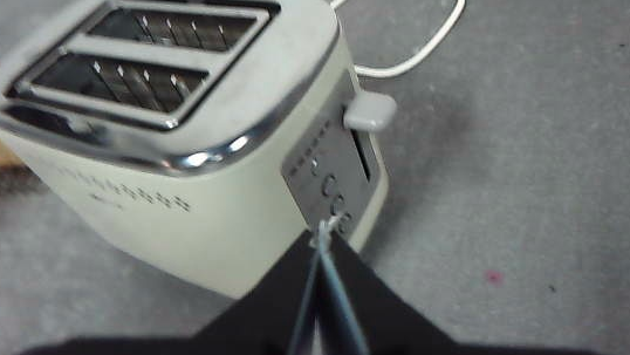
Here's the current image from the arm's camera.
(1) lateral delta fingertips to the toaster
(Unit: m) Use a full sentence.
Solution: Lining my fingers up with the toaster takes a sideways move of 0.067 meters left.
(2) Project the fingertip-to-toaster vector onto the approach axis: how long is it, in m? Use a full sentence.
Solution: The toaster lies ahead of the gripper tips, along the gripper axis, by 0.146 meters.
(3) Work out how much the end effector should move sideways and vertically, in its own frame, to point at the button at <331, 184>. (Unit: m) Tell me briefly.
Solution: Go 0.003 meters right and 0.075 meters down.
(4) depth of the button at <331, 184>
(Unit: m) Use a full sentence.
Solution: Along the camera's viewing axis, the button at <331, 184> is 0.329 meters out.
